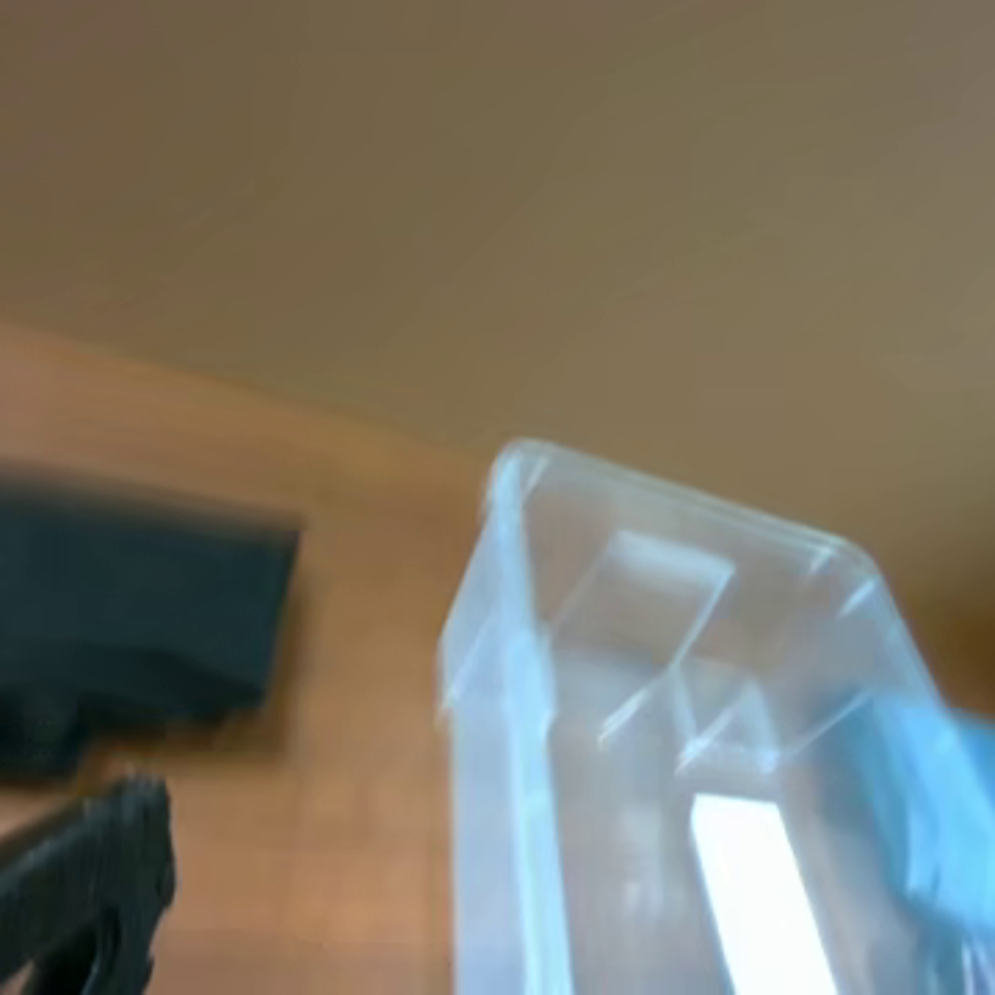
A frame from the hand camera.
finger-to-black garment @ 100,634 gap:
38.6 cm.
